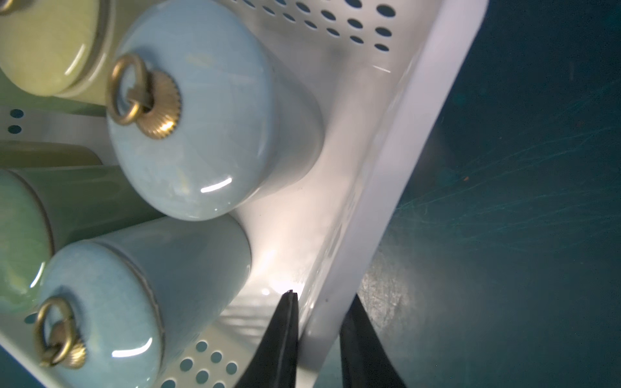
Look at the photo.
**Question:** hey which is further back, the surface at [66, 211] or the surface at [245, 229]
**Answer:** the surface at [245, 229]

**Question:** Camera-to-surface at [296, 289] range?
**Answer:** 169 millimetres or so.

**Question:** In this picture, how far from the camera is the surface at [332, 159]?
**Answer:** I'd estimate 153 millimetres.

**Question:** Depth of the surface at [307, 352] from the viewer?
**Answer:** The camera is 73 millimetres from the surface at [307, 352].

